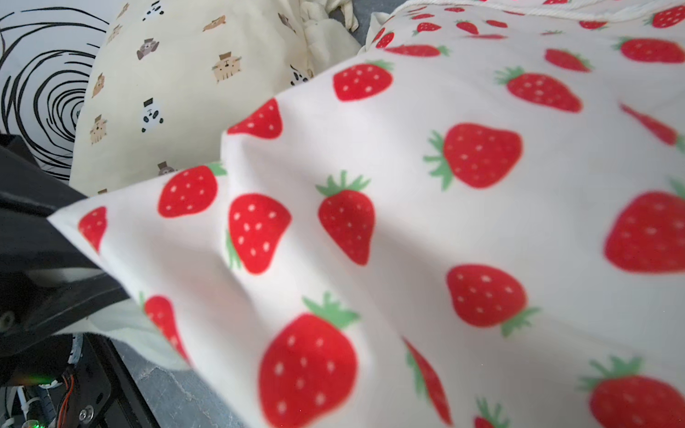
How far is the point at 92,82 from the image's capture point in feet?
1.104

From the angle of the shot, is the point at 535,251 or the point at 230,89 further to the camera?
the point at 230,89

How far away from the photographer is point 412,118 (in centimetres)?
9.2

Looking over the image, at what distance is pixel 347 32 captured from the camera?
356 millimetres

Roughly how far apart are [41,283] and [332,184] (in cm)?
11.8

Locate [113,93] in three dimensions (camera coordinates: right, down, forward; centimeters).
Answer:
(-25.7, -12.6, 30.8)

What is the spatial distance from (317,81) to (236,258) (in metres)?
0.057

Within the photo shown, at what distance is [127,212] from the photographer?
0.263ft

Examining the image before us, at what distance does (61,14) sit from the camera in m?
0.418

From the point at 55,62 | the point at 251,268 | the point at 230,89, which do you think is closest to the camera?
the point at 251,268

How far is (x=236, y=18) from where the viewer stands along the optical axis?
304 millimetres

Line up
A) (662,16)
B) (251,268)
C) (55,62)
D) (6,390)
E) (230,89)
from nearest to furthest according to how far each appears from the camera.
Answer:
(251,268) → (662,16) → (230,89) → (6,390) → (55,62)

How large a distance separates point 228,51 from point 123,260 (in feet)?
0.915

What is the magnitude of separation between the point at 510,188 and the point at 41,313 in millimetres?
163

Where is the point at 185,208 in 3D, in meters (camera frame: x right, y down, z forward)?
(-0.045, -0.001, 0.082)

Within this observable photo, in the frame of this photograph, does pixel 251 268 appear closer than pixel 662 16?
Yes

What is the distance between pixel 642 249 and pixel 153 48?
399 mm

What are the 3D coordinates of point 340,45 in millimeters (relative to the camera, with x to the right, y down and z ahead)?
(-4, -178, 344)

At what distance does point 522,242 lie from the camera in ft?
0.294

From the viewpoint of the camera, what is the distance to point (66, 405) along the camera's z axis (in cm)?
31.1

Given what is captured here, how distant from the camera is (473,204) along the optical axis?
9.0 cm

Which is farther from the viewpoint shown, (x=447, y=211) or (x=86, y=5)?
(x=86, y=5)

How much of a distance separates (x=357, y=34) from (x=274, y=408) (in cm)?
42.1
